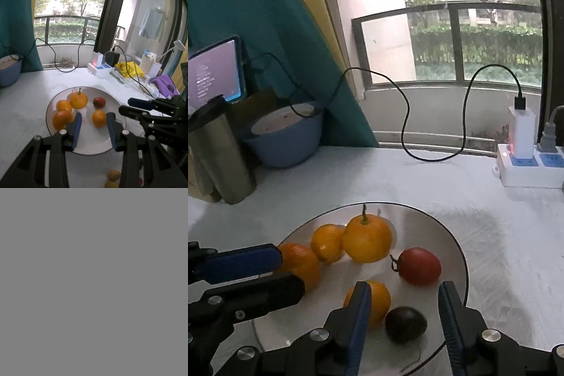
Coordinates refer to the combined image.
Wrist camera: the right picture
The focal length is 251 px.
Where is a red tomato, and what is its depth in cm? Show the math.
Pixel: (419, 266)
Endpoints: (405, 281), (433, 253)
Size in pixels = sqrt((433 - 405)**2 + (281 - 253)**2) = 40 px
True size ~ 3.1 cm
Distance = focal length * true size / size in pixels = 251 * 3.1 / 40 = 19.5 cm
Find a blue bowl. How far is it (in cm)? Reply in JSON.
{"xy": [286, 136], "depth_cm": 34.8}
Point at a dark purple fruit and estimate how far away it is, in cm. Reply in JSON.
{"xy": [405, 325], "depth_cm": 15.7}
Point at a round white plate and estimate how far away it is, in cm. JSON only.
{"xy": [461, 258], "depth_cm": 18.7}
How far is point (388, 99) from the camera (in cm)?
178.1
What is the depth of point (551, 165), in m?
0.265
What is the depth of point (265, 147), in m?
0.346
